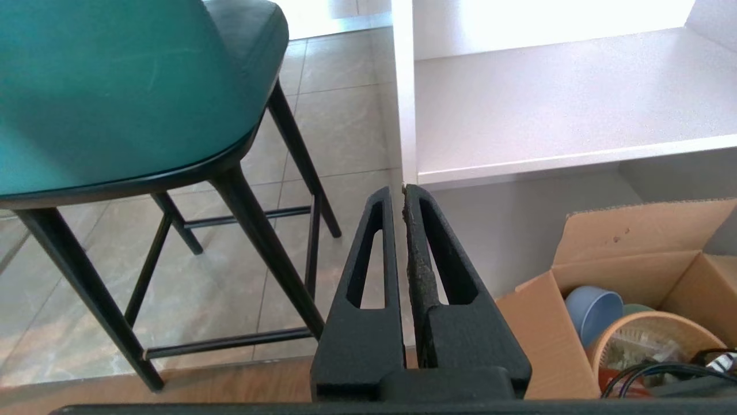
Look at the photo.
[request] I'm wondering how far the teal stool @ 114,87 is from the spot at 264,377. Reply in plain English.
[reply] Approximately 65.1 cm.
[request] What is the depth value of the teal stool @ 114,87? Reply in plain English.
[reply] Depth: 30.1 cm.
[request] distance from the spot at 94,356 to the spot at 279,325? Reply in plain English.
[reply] Somewhere around 43.8 cm.
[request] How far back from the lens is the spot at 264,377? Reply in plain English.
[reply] Depth: 77.2 cm.
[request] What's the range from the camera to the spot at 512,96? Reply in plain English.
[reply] Roughly 56.3 cm.
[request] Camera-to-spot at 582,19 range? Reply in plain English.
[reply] Roughly 65.1 cm from the viewpoint.
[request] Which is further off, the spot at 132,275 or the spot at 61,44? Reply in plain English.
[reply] The spot at 132,275, I'd say.
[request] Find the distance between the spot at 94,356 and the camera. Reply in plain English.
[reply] The camera is 84.9 cm from the spot at 94,356.
